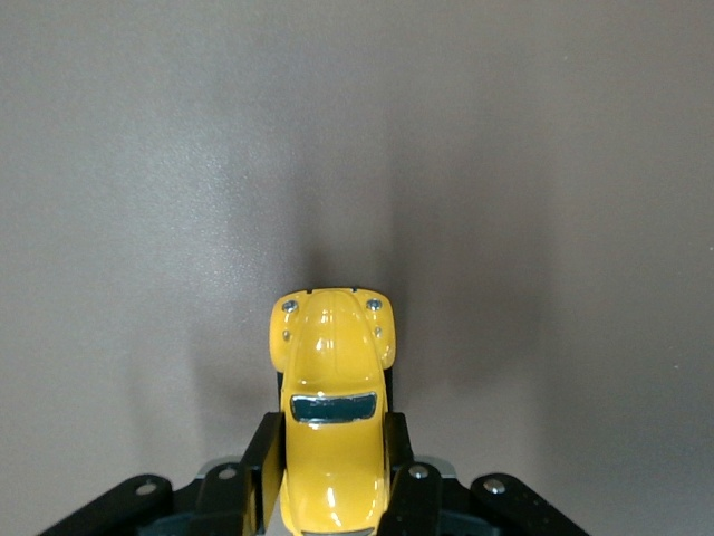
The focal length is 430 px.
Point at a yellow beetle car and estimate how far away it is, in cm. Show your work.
Location: (333, 340)
Edge pixels: (282, 412), (385, 412)
Span in pixels = 385 - 282 = 103 px
True span ≈ 3.5 cm
Distance = focal length · true span / span in pixels = 430 · 3.5 / 103 = 14.6 cm
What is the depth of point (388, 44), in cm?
16.8
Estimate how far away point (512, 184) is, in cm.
17.9
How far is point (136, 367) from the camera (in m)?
0.172
